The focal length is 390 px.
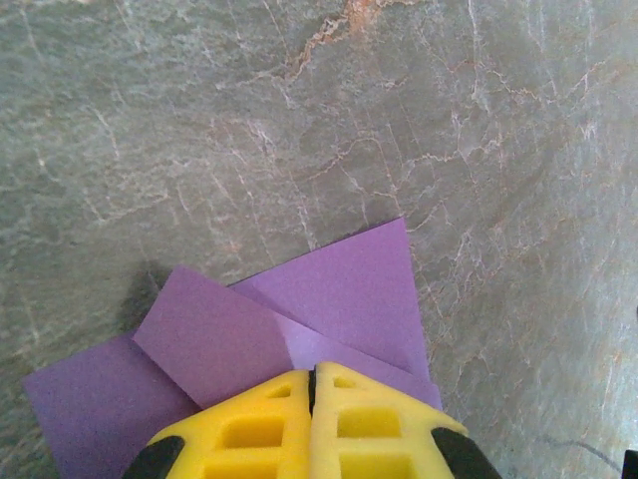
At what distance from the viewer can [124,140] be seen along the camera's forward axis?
68mm

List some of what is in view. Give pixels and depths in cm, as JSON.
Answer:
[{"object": "paper", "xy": [339, 290], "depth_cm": 10.2}]

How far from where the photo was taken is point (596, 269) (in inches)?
10.07

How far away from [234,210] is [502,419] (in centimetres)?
15.6

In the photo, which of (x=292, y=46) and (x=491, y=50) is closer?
(x=292, y=46)

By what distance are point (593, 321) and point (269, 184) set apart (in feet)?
0.861

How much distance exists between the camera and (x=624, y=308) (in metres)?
0.308

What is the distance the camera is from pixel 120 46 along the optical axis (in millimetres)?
67

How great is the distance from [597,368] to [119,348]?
306 millimetres

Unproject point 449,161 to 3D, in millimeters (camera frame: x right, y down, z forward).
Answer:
(47, -27, 135)

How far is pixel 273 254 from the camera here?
0.292 feet

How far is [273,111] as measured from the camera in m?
0.088

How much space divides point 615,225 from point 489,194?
197 mm

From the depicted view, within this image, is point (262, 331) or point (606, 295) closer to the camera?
point (262, 331)

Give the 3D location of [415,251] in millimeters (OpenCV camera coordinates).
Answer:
(32, 4, 124)

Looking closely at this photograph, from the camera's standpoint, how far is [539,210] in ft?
0.622

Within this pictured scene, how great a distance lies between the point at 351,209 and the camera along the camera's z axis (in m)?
0.105

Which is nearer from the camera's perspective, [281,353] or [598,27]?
[281,353]
